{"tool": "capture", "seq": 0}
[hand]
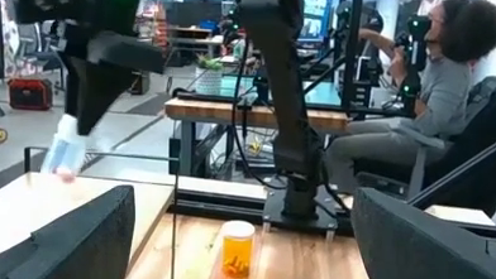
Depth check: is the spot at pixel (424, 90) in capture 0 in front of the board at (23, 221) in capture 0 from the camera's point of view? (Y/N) N
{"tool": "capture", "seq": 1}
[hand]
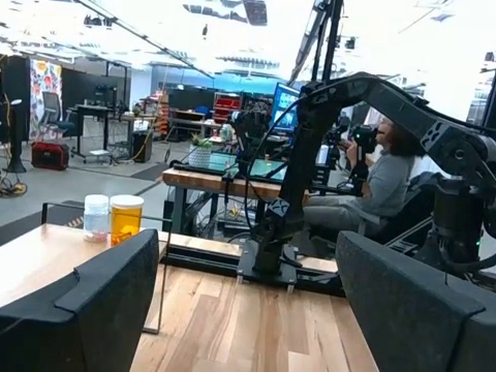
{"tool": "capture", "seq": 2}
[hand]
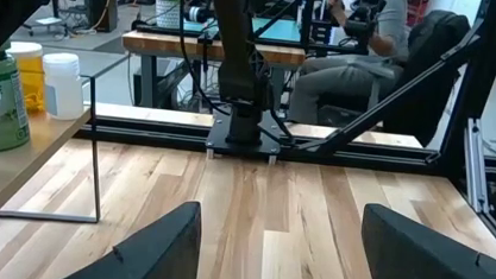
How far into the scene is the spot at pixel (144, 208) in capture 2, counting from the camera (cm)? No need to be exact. 53 cm
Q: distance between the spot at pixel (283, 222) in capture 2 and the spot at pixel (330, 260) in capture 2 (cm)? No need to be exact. 9 cm
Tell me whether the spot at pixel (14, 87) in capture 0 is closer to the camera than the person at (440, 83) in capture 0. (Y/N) N
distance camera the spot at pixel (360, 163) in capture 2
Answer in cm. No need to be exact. 69 cm
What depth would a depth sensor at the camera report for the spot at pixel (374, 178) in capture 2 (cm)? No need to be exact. 67 cm
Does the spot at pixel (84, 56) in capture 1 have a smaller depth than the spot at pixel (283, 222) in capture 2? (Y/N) N
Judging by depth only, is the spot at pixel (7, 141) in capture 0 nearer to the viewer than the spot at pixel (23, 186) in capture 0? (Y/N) N
